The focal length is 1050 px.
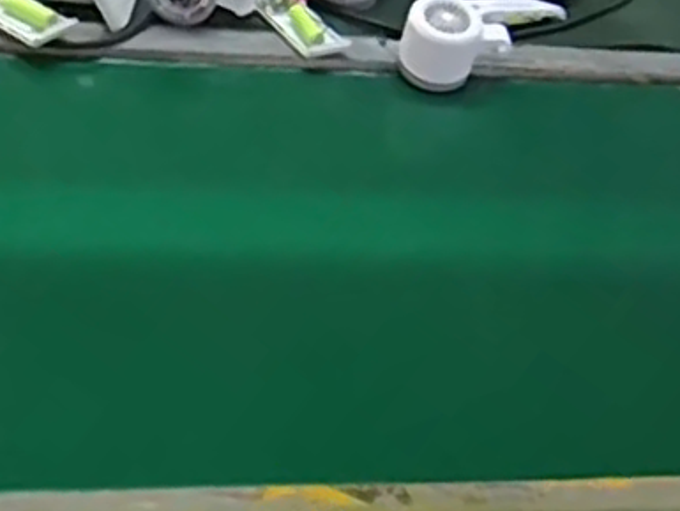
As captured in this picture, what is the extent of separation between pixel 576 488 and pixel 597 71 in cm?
44.9

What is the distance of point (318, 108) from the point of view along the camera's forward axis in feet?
2.626

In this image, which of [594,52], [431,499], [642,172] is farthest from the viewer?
[594,52]

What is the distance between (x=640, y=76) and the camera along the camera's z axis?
2.855 ft

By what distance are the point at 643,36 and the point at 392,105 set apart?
0.263 m

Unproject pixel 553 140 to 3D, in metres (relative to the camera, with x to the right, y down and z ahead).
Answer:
(0.160, -0.086, 0.784)

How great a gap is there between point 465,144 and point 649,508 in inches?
13.41

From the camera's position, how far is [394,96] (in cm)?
81.5

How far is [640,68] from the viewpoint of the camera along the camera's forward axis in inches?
34.55

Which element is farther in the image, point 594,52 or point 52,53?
point 594,52

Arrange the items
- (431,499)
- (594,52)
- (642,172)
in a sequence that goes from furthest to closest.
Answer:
(594,52) → (642,172) → (431,499)

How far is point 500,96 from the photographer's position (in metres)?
0.829

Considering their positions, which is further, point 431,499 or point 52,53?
point 52,53

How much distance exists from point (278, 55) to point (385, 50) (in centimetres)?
8.8

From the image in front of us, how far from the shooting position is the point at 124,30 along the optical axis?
31.80 inches

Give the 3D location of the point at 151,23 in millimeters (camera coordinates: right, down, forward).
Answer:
(-150, -184, 822)

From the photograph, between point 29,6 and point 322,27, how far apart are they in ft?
0.734

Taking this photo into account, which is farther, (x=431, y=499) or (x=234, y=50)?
(x=234, y=50)

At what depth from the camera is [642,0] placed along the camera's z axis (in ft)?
3.180

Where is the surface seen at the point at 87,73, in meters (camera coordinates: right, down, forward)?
(-0.194, -0.140, 0.795)

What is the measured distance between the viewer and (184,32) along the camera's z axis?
32.41 inches

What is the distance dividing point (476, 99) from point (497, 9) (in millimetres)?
93

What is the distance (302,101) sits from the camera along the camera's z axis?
80.6 centimetres
